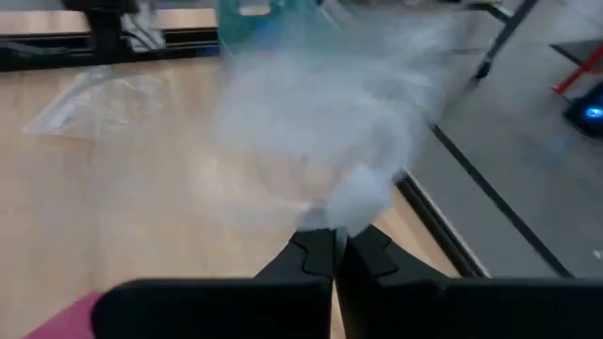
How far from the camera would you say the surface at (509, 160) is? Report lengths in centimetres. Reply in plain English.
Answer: Relative to the camera, the surface at (509, 160) sits at a depth of 185.9 centimetres.
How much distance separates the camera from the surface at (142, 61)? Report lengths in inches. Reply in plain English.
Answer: The camera is separated from the surface at (142, 61) by 22.0 inches.
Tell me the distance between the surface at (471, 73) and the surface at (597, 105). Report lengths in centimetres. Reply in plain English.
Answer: The distance separating the surface at (471, 73) and the surface at (597, 105) is roughly 83.7 centimetres.
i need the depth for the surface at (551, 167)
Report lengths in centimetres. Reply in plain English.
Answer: The surface at (551, 167) lies at roughly 190.5 centimetres from the camera.
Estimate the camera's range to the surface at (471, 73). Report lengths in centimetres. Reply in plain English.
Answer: The estimated depth of the surface at (471, 73) from the camera is 237.8 centimetres.
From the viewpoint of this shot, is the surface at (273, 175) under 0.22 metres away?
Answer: No
